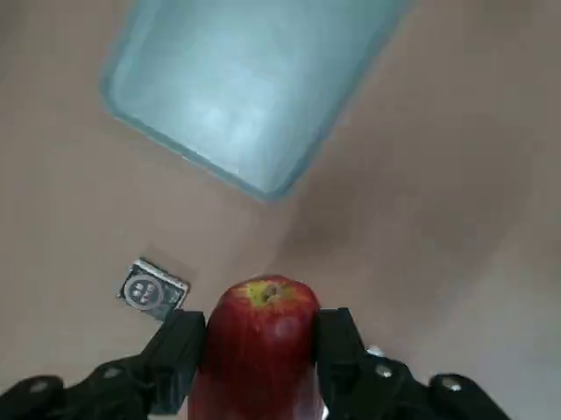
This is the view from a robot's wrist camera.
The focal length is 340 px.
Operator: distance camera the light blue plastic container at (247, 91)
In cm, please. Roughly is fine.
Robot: I'd estimate 39 cm.
